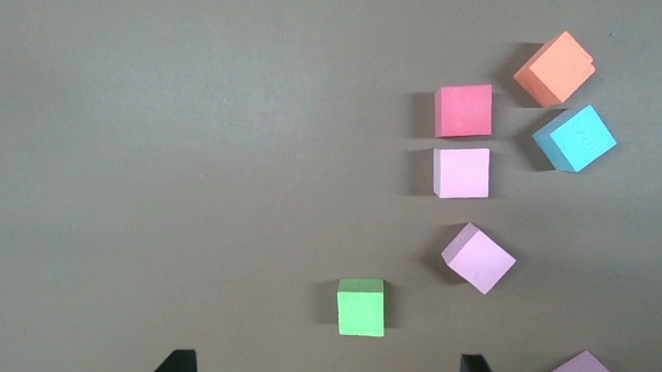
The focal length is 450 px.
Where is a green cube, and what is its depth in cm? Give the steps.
Pixel: (359, 295)
Opposite edges: (360, 279), (360, 335)
Size in pixels = 335 - 279 = 56 px
Physical size ≈ 7.5 cm
Depth = focal length * physical size / size in pixels = 450 * 7.5 / 56 = 60.3 cm
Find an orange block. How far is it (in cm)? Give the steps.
Pixel: (558, 68)
Opposite edges: (537, 51), (575, 89)
Size in pixels = sqrt((575 - 537)^2 + (89 - 51)^2) = 54 px
Physical size ≈ 6.3 cm
Depth = focal length * physical size / size in pixels = 450 * 6.3 / 54 = 52.5 cm
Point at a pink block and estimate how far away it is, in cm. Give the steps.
Pixel: (474, 256)
Opposite edges: (454, 239), (500, 278)
Size in pixels = sqrt((500 - 454)^2 + (278 - 239)^2) = 60 px
Physical size ≈ 7.6 cm
Depth = focal length * physical size / size in pixels = 450 * 7.6 / 60 = 57.0 cm
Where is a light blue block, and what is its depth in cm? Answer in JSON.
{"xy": [577, 137], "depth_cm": 53.5}
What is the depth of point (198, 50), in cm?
59.3
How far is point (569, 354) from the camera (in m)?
0.642
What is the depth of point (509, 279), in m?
0.628
